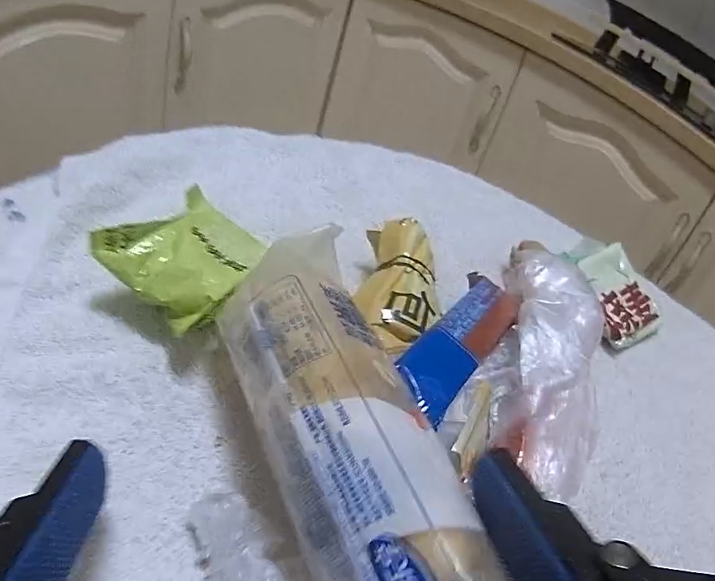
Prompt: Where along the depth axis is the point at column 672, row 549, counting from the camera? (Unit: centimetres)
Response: Approx. 20.0 centimetres.

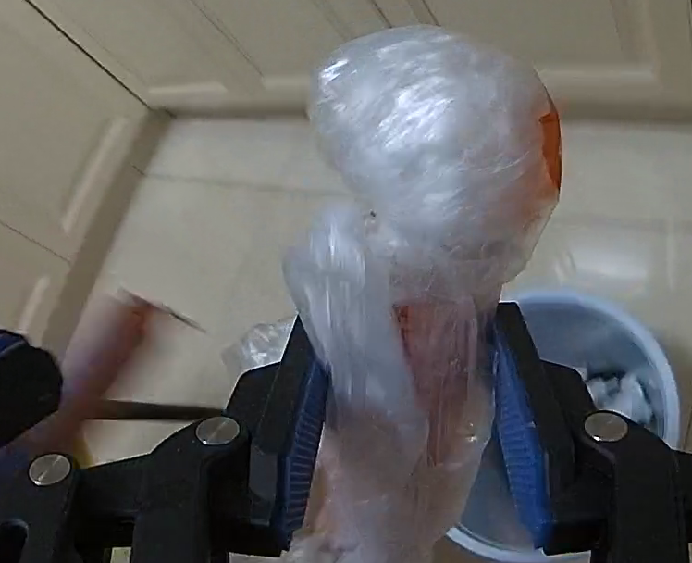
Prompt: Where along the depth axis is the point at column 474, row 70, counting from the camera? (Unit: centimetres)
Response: Approx. 11.2 centimetres.

